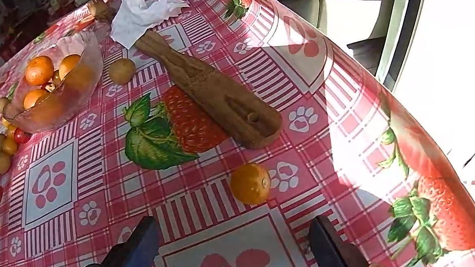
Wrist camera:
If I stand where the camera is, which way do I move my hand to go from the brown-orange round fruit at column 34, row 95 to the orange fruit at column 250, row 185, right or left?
right

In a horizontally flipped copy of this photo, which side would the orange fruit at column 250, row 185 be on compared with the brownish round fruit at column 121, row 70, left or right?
left

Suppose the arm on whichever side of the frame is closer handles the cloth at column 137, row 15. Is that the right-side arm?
no

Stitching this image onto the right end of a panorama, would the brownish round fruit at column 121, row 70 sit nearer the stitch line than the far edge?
yes

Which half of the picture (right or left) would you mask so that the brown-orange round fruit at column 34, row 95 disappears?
left

